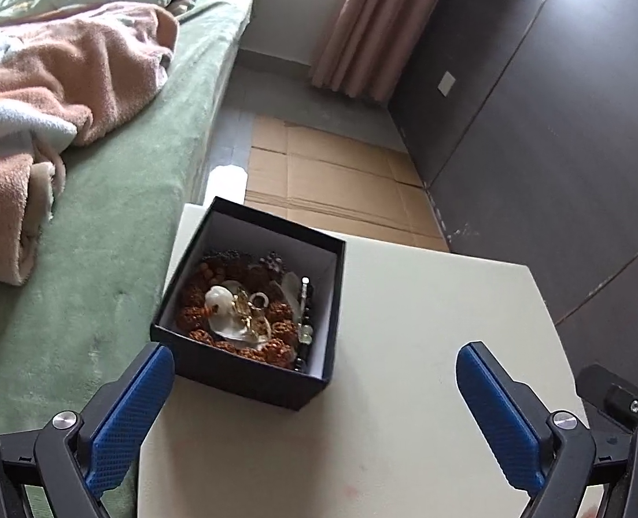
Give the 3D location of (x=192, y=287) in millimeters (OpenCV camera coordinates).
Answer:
(-82, 19, 221)

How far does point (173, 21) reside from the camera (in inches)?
18.32

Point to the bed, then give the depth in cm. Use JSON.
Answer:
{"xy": [21, 333], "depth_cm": 17.8}

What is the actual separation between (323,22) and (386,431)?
1665 mm

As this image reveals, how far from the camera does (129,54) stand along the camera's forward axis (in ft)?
1.099

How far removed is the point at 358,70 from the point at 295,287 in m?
1.481

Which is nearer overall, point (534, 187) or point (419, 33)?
point (534, 187)

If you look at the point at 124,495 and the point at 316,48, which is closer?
the point at 124,495

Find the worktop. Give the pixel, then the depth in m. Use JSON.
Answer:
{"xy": [426, 362], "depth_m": 0.288}

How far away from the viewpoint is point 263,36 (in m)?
1.412

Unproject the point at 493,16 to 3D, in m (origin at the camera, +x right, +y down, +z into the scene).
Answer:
(0.635, -0.859, 0.944)

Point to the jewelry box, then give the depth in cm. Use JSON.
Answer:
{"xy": [247, 376], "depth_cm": 19.1}

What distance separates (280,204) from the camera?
1004mm

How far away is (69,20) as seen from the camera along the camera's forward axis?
297 mm

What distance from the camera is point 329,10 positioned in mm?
1329

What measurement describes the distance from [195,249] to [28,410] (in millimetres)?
163

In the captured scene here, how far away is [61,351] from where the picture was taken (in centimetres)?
18.5

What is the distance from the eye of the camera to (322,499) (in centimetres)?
19.1

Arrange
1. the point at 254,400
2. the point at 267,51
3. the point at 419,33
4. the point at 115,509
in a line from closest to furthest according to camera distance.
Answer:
the point at 115,509 < the point at 254,400 < the point at 419,33 < the point at 267,51

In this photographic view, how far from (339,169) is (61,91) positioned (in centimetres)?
101.0

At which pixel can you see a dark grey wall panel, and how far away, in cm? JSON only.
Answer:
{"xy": [600, 130], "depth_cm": 59.5}
